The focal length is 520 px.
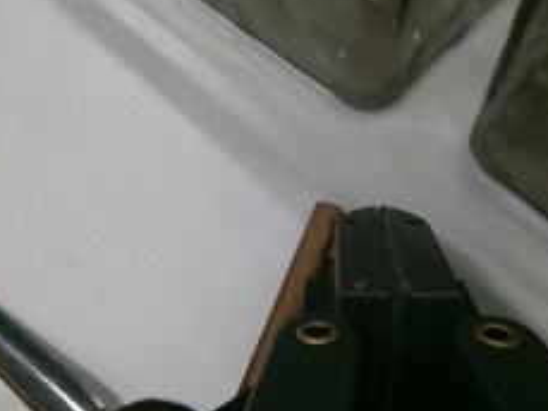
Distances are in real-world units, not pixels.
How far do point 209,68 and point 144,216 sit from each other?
0.04m

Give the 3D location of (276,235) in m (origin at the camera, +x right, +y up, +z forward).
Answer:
(0.001, -0.007, 0.119)

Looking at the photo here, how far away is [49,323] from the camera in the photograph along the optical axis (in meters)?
0.12

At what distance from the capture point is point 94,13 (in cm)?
15.7

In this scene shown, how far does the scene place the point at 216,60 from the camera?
0.14 metres

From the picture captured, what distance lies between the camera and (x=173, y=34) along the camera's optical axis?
14.9cm

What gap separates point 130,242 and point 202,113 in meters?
0.04

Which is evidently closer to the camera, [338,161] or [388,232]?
[388,232]

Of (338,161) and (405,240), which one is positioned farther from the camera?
(338,161)

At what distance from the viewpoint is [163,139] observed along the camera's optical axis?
5.27 inches

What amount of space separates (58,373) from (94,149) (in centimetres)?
5.5

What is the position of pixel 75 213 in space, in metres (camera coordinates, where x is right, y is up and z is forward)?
(-0.046, -0.002, 0.128)

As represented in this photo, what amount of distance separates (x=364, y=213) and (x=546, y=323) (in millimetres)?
47

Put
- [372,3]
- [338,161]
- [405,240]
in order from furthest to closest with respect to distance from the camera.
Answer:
[338,161]
[372,3]
[405,240]

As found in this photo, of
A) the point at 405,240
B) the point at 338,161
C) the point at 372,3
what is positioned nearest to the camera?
the point at 405,240

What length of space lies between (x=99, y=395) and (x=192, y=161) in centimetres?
5.6

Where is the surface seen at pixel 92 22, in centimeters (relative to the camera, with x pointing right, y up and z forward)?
(-5.2, 5.3, 15.5)

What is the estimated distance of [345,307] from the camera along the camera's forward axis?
0.233 feet

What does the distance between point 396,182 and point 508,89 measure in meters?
0.04

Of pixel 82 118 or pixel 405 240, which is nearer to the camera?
pixel 405 240

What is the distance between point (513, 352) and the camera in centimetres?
6.1

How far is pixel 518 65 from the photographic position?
89mm

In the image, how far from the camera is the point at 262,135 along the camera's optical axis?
0.13m
